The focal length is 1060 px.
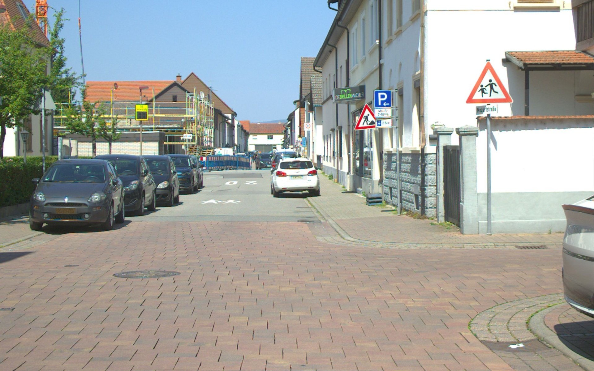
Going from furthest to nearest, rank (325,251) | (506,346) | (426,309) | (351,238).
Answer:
(351,238) > (325,251) > (426,309) > (506,346)

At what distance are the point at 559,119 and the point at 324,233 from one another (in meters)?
5.32

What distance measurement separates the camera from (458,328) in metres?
9.64

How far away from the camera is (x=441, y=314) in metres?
10.2

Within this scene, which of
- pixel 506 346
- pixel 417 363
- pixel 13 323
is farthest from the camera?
pixel 13 323

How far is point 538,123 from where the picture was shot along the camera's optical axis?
60.7 ft

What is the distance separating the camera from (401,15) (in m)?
29.9

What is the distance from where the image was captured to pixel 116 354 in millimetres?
8267

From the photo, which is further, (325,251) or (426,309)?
(325,251)

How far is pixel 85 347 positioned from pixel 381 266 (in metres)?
5.77

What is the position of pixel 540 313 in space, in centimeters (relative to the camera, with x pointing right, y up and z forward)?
(237, -126, 1023)

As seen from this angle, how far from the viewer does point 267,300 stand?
1099 cm

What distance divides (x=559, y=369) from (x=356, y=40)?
40158 mm

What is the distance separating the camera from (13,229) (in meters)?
21.7

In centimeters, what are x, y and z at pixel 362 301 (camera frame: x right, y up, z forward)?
(70, -123, 1092)

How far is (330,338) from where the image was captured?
9067 mm

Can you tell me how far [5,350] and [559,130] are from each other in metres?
12.4

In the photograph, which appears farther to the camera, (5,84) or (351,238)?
(5,84)

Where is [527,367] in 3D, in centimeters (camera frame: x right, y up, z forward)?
(175, -139, 798)

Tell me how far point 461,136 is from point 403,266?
954 centimetres

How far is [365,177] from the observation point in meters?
42.1

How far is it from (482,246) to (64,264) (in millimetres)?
6718

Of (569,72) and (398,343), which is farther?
(569,72)
